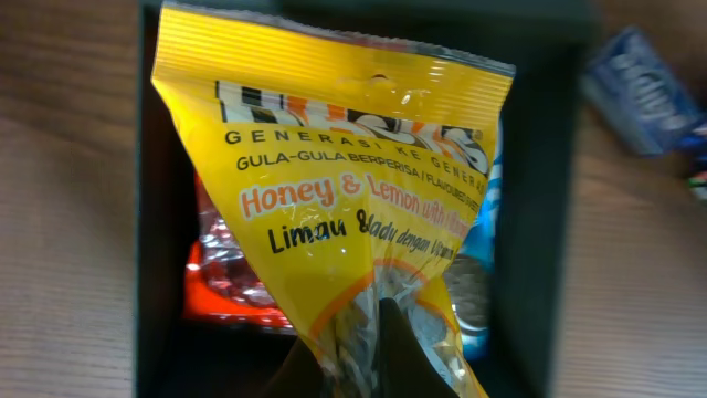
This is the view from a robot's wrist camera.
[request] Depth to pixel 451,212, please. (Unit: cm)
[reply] Approximately 11.4 cm.
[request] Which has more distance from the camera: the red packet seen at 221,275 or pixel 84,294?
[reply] Pixel 84,294.
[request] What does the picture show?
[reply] A dark gripper holds a yellow packet of honey and lemon sweets above a dark open box on a wooden surface.
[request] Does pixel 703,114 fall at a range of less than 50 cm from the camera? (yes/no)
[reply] Yes.
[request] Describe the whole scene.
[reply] A yellow honey and lemon sweets packet is pinched by a dark gripper at the bottom of the view, over a dark open box. Inside the box, partly hidden behind the packet, are a red package and a blue one. The box sits on a brown wooden surface, with a blurry small blue and white box and another dark item at the right edge.
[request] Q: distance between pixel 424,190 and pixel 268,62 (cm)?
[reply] Approximately 6.4 cm.
